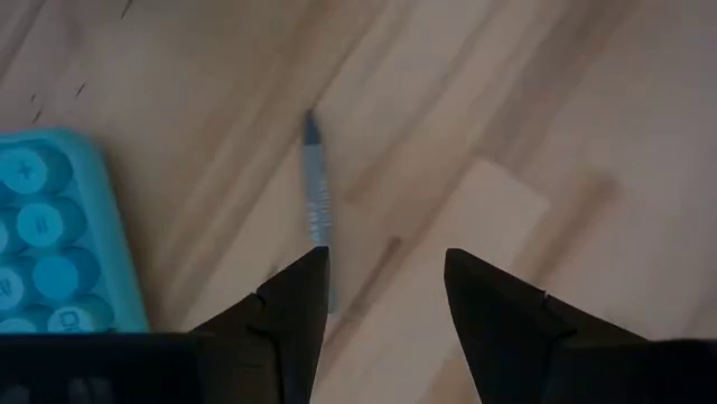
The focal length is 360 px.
1. If the grey pen at 317,202 slid into the blue calculator at 56,235, which way would the blue calculator at 56,235 get knocked from the camera's view, right or left?
left
2. If a pointer moved straight across the picture from left to right, would it pass the blue calculator at 56,235 before the grey pen at 317,202?
yes
